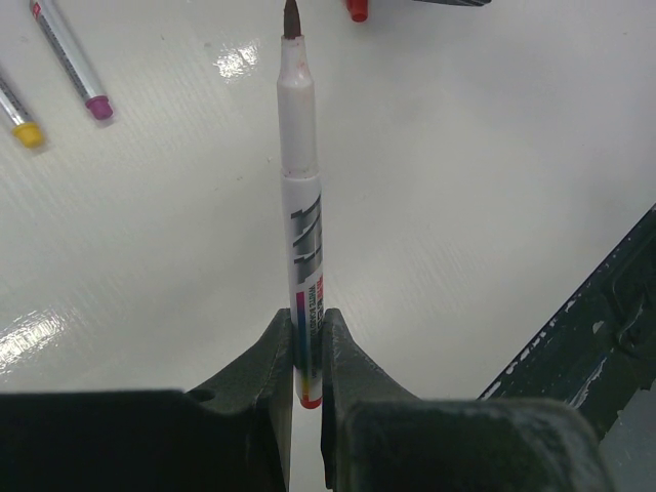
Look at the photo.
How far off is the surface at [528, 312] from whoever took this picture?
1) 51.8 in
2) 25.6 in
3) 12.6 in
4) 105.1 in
3) 12.6 in
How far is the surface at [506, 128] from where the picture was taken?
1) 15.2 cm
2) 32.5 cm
2) 32.5 cm
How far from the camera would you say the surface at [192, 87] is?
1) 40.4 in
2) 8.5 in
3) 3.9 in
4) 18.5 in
2) 8.5 in
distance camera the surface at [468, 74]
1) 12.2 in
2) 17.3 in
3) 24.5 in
1) 12.2 in
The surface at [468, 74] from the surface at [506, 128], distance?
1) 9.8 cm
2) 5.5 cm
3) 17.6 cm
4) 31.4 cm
2) 5.5 cm
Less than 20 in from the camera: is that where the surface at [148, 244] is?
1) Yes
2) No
1) Yes
